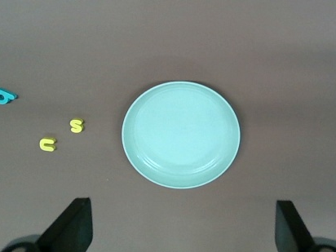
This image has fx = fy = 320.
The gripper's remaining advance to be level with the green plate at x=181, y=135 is 39 centimetres.
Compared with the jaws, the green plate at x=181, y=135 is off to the left.
